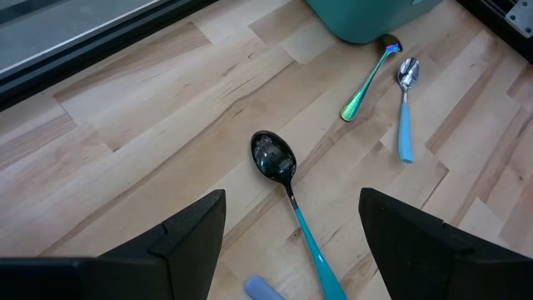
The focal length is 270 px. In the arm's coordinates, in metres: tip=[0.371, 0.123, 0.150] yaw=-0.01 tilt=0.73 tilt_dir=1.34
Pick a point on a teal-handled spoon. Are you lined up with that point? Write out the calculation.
Teal-handled spoon: pixel (275, 159)
Going straight down, the gripper lands at: (247, 231)
Gap right in the picture ~ 0.025 m
Gap up in the picture ~ 0.069 m
Picture right, in the arm's axes = (cos(yaw), sin(yaw)) = (cos(-0.01), sin(-0.01)) = (1.000, -0.010)
Picture up, in the arm's axes = (-sin(yaw), cos(yaw)) = (0.010, 1.000)
Move = gap right * picture right + gap up * picture up = 0.025 * (1.000, -0.010) + 0.069 * (0.010, 1.000) = (0.026, 0.069) m
Target = tip + move = (0.371, 0.123) + (0.026, 0.069) = (0.397, 0.192) m
Distance to move = sqrt(0.026**2 + 0.069**2) = 0.074 m
Lined up (within 0.02 m)? 0.074 >= 0.02, so no
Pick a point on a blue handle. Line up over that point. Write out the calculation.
Blue handle: pixel (404, 132)
Going straight down, the gripper lands at: (247, 231)
Gap right in the picture ~ 0.186 m
Gap up in the picture ~ 0.117 m
Picture right, in the arm's axes = (cos(yaw), sin(yaw)) = (cos(-0.01), sin(-0.01)) = (1.000, -0.010)
Picture up, in the arm's axes = (-sin(yaw), cos(yaw)) = (0.010, 1.000)
Move = gap right * picture right + gap up * picture up = 0.186 * (1.000, -0.010) + 0.117 * (0.010, 1.000) = (0.187, 0.115) m
Target = tip + move = (0.371, 0.123) + (0.187, 0.115) = (0.558, 0.238) m
Distance to move = sqrt(0.187**2 + 0.115**2) = 0.220 m
Already lined up (within 0.02 m)? 0.220 >= 0.02, so no
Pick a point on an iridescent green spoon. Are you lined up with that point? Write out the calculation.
Iridescent green spoon: pixel (393, 46)
Going straight down, the gripper lands at: (247, 231)
Gap right in the picture ~ 0.195 m
Gap up in the picture ~ 0.247 m
Picture right, in the arm's axes = (cos(yaw), sin(yaw)) = (cos(-0.01), sin(-0.01)) = (1.000, -0.010)
Picture up, in the arm's axes = (-sin(yaw), cos(yaw)) = (0.010, 1.000)
Move = gap right * picture right + gap up * picture up = 0.195 * (1.000, -0.010) + 0.247 * (0.010, 1.000) = (0.197, 0.245) m
Target = tip + move = (0.371, 0.123) + (0.197, 0.245) = (0.568, 0.368) m
Distance to move = sqrt(0.197**2 + 0.245**2) = 0.314 m
Lined up (within 0.02 m)? 0.314 >= 0.02, so no
